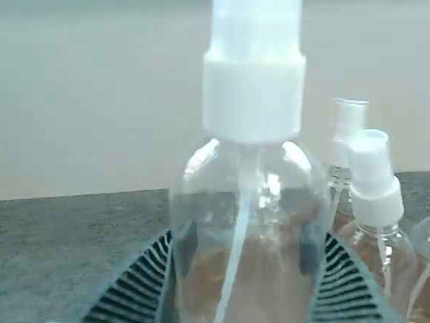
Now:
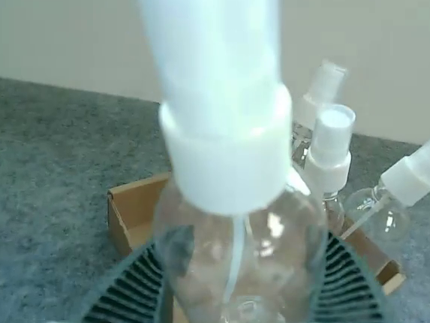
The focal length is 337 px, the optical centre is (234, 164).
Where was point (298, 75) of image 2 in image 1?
[326, 128]
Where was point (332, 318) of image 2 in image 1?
on the gripper
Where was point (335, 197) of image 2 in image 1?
[396, 231]
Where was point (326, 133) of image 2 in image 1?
[362, 160]
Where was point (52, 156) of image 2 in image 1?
[105, 257]
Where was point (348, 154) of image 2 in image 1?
[395, 178]
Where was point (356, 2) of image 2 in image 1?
[363, 48]
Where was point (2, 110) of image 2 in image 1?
[58, 224]
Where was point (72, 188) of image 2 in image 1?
hidden
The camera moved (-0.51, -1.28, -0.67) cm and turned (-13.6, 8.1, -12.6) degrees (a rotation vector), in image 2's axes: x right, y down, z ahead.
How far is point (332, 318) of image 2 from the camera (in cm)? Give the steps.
Match in image 1: it moves with the camera, so can't triangulate
Estimated depth ≈ 8.6 cm
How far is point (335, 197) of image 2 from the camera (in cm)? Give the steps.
Match in image 1: (396, 231)
Lens distortion: small
Without the rotation = (396, 231) rotated by (13.6, -8.1, 12.6) degrees = (329, 175)
Disparity in y = 175 − 197 = -22 px
Pixels from centre = 175 − 164 = 11 px
Depth = (focal length × move down − pixels from centre × move ahead) / disparity = (337 × (-1.28) − 11 × (-0.67)) / (-22) = (-431.36 − (-7.37)) / (-22) = -423.99 / (-22) = 19.3 cm
